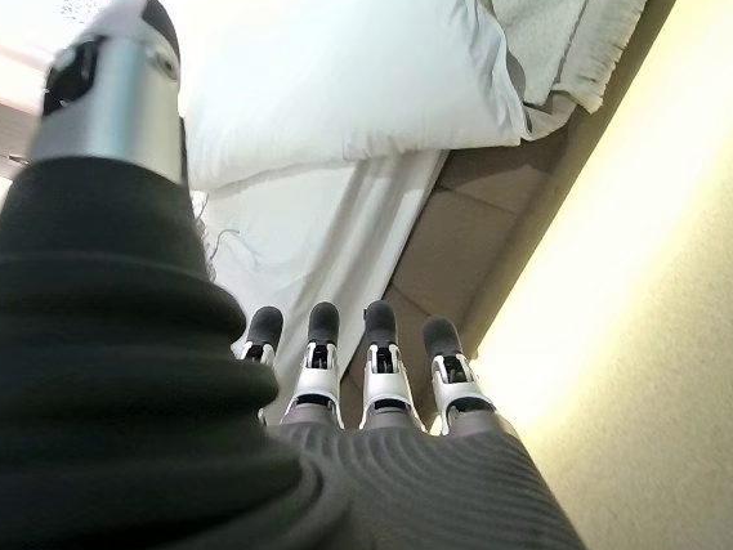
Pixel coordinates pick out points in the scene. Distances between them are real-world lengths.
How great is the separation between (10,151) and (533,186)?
9.895ft

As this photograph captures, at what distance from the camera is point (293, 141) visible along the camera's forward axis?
718 millimetres

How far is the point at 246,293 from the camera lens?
32.33 inches

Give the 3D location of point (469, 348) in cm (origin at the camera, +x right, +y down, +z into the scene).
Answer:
(16.0, 11.4, 67.6)

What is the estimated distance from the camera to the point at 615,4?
53.4cm

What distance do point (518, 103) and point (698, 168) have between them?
1.005ft

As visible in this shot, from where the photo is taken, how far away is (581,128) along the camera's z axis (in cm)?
58.6

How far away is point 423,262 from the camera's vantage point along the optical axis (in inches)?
27.63

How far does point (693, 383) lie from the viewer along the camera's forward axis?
1.921ft

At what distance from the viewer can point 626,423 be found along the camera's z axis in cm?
62.2

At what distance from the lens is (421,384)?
2.172 feet

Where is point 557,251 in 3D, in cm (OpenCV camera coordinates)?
(29.7, -3.9, 68.5)

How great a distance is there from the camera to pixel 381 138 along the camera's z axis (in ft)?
1.982

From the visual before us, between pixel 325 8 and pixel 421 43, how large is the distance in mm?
228

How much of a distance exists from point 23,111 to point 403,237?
313.9cm

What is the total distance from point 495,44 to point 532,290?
375mm

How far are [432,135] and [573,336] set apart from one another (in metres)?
0.394

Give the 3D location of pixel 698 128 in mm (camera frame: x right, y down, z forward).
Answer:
(469, -213, 634)
